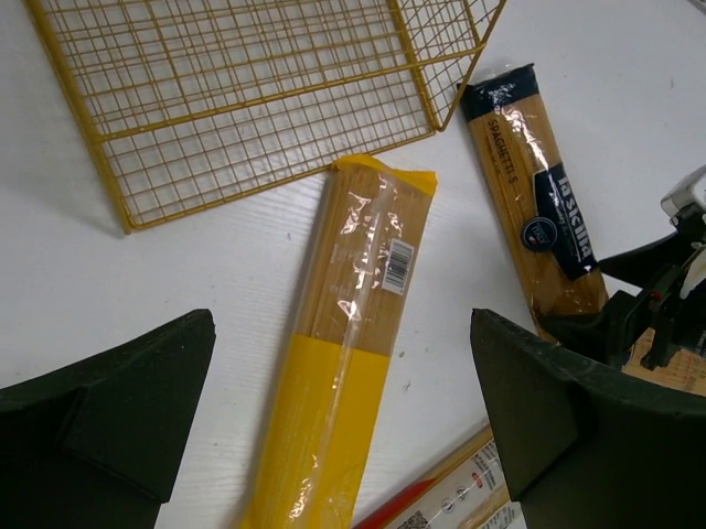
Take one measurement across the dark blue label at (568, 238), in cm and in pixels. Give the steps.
Physical span ≈ 10.2 cm
Edge pixels: (544, 171), (582, 275)
Apparent span = √((582 - 544)² + (275 - 171)²) = 111 px
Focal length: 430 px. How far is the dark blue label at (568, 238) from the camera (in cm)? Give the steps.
Distance from the camera = focal length × physical span / apparent span = 430 × 10.2 / 111 = 39.5 cm
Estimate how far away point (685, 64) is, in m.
0.522
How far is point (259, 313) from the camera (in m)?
0.306
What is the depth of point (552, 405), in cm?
8.9
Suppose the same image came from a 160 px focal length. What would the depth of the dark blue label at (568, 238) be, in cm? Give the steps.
Distance from the camera = focal length × physical span / apparent span = 160 × 10.2 / 111 = 14.7 cm
